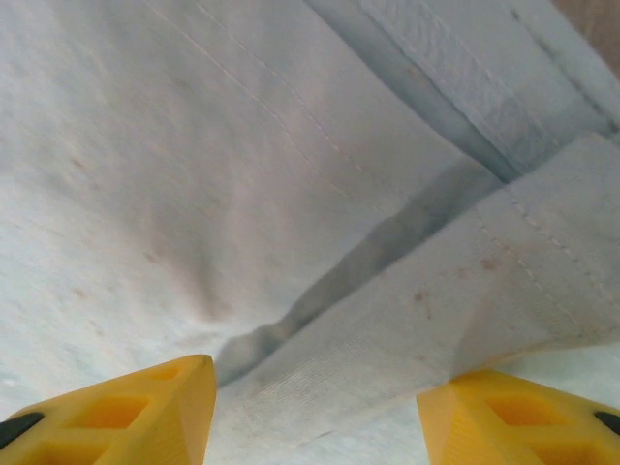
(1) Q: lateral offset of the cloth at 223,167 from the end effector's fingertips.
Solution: About 0.02 metres to the left, I think.
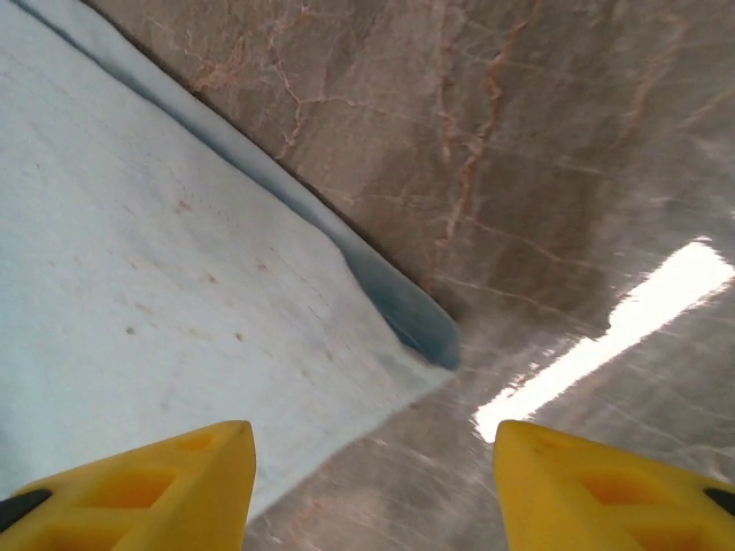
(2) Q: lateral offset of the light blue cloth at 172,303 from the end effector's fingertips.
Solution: About 0.06 metres to the left, I think.
